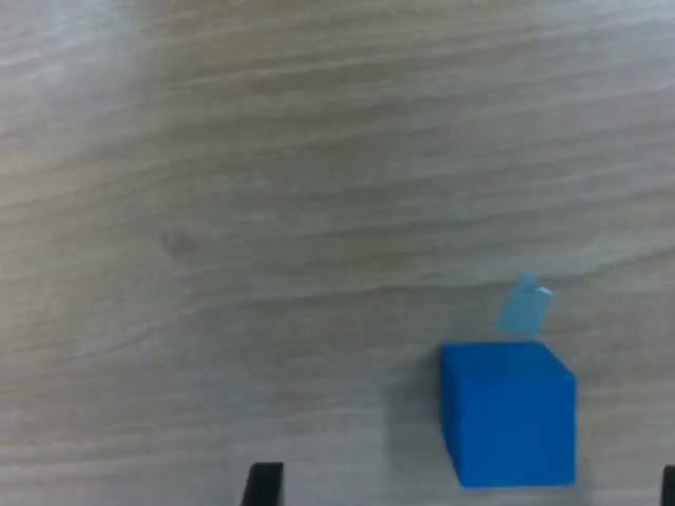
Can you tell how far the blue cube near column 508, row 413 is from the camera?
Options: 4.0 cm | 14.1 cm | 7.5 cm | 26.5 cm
14.1 cm

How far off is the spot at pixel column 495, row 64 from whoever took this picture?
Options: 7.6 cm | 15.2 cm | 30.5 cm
15.2 cm

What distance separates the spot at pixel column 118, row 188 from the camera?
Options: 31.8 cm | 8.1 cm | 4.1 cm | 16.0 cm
16.0 cm

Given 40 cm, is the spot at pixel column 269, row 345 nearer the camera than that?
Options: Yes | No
Yes

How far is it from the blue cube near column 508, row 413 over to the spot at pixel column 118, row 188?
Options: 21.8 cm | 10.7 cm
10.7 cm

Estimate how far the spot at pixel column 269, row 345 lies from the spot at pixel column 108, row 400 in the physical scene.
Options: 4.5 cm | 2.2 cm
4.5 cm

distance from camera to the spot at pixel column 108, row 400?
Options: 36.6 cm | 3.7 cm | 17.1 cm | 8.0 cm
17.1 cm

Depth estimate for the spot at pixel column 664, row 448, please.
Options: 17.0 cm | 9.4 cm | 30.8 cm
17.0 cm

